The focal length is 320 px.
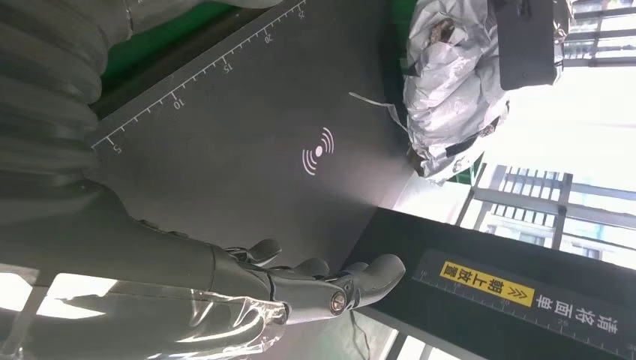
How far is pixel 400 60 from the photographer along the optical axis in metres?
0.47

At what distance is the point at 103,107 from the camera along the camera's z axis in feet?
0.61

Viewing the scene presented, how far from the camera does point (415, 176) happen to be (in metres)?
0.63
